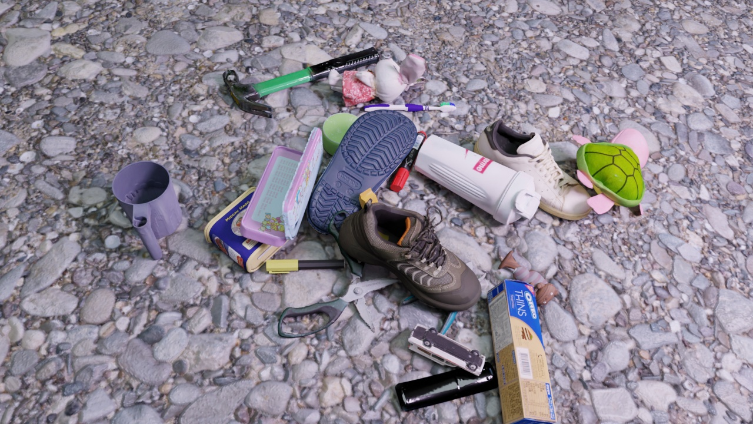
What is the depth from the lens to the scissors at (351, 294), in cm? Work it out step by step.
Edges: (278, 334), (395, 280)
Physical size parallel to the image plane ≈ 20.0 cm
Size in the image = √((395 − 278)² + (334 − 280)²) = 129 px
Focal length ≈ 540 px
Distance from the camera = focal length × physical size ÷ size in the image = 540 × 20.0 ÷ 129 = 83.7 cm
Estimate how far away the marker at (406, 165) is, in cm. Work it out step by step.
Edges: (423, 131), (393, 191)
Physical size parallel to the image plane ≈ 12.4 cm
Size in the image = √((423 − 393)² + (191 − 131)²) = 67 px
Distance from the camera = focal length × physical size ÷ size in the image = 540 × 12.4 ÷ 67 = 99.9 cm
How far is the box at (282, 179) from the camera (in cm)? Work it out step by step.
Edges: (315, 127), (273, 245)
Physical size parallel to the image plane ≈ 19.7 cm
Size in the image = √((315 − 273)² + (245 − 127)²) = 125 px
Distance from the camera = focal length × physical size ÷ size in the image = 540 × 19.7 ÷ 125 = 85.1 cm
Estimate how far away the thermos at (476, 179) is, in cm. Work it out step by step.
Edges: (418, 150), (537, 209)
Physical size parallel to the image plane ≈ 23.1 cm
Size in the image = √((537 − 418)² + (209 − 150)²) = 133 px
Distance from the camera = focal length × physical size ÷ size in the image = 540 × 23.1 ÷ 133 = 93.8 cm
